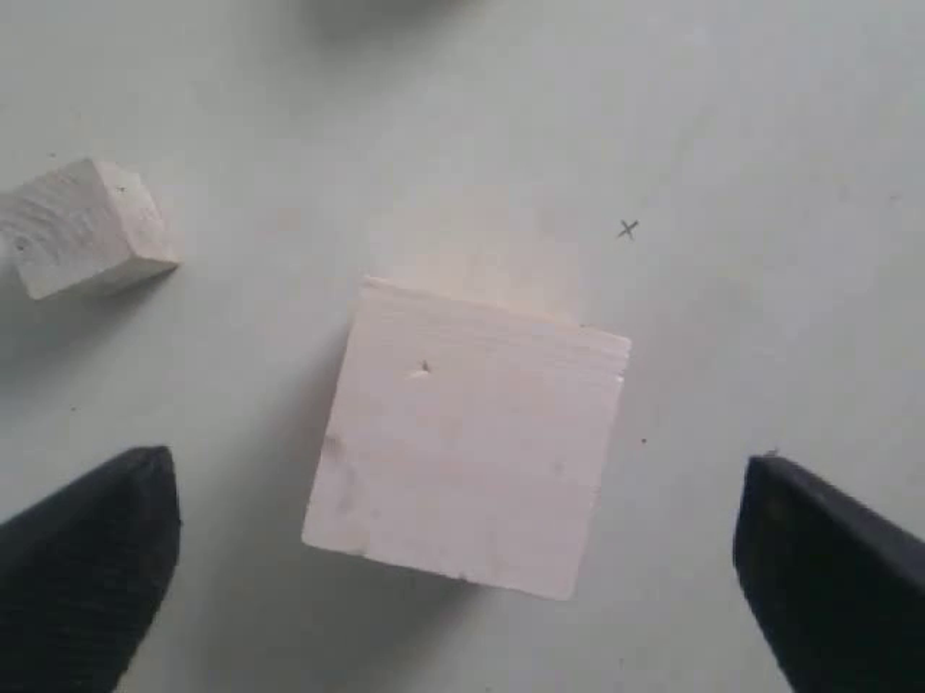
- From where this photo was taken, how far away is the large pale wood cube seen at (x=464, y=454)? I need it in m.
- The depth is 0.203 m.
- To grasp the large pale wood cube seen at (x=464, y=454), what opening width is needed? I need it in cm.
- I'd put it at 7.9 cm.
